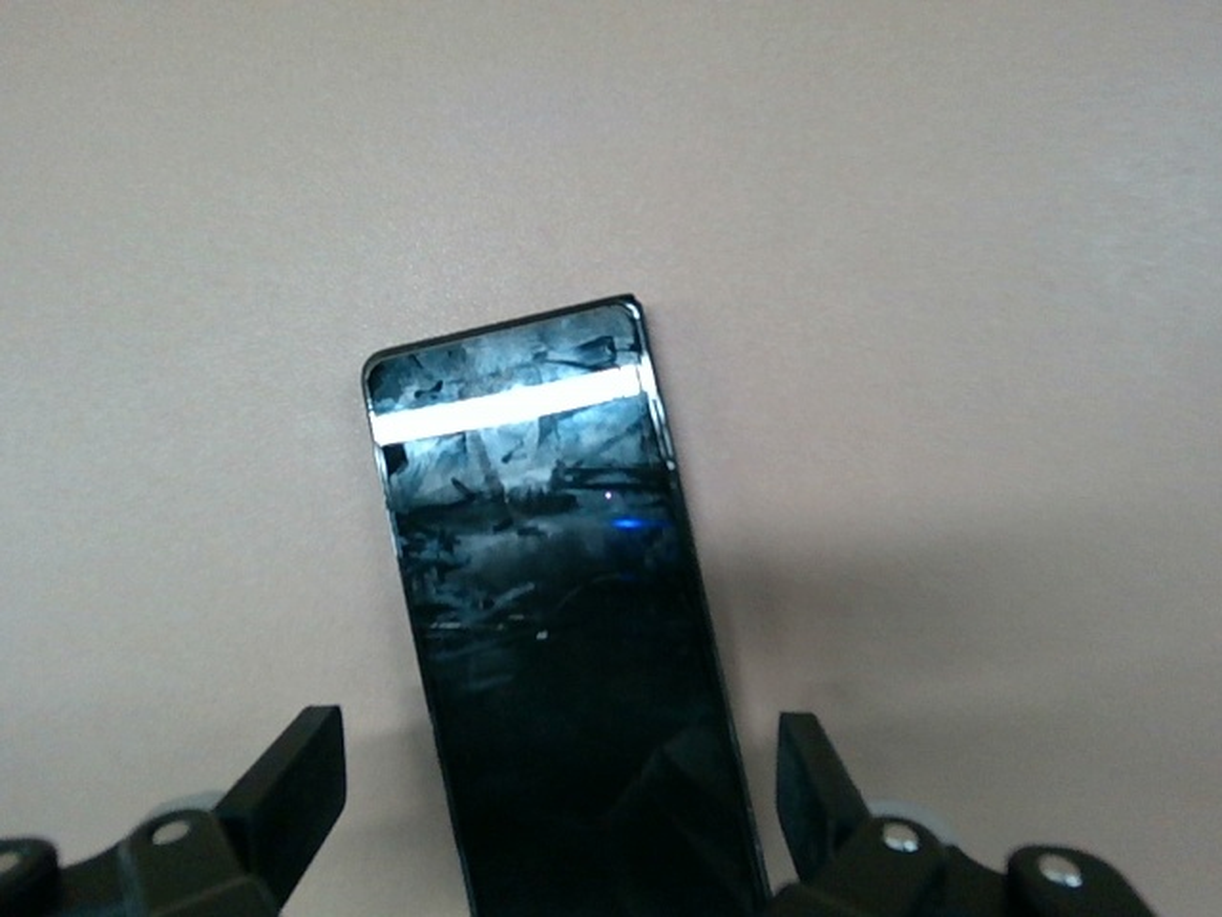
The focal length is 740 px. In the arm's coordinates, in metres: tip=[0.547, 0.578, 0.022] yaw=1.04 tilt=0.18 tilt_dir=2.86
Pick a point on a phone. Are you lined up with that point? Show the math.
Phone: pixel (554, 612)
Going straight down, the gripper lands at: (571, 718)
Offset right in the image: about -0.004 m
Offset up in the image: about 0.024 m
Image right, in the arm's axes = (cos(yaw), sin(yaw)) = (cos(1.04), sin(1.04)) = (0.506, 0.862)
Image up, in the arm's axes = (-sin(yaw), cos(yaw)) = (-0.862, 0.506)
Move = offset right * image right + offset up * image up = -0.004 * (0.506, 0.862) + 0.024 * (-0.862, 0.506) = (-0.023, 0.009) m
Target = tip + move = (0.547, 0.578) + (-0.023, 0.009) = (0.524, 0.587) m
Length of the move = sqrt((-0.023)^2 + 0.009^2) = 0.025 m
Lined up (within 0.02 m)? 0.025 >= 0.02, so no
